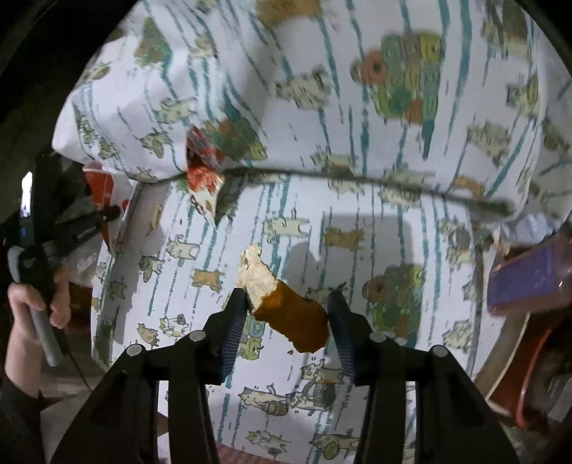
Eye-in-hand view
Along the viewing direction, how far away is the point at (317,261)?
Roughly 22 centimetres.
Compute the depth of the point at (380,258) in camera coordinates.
Roughly 21 centimetres.
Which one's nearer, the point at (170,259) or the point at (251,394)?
The point at (251,394).
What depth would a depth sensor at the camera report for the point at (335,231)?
Roughly 23 centimetres.
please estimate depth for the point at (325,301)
Roughly 20 centimetres.
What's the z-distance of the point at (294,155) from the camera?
Roughly 20 centimetres.
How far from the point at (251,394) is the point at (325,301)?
Roughly 13 centimetres.
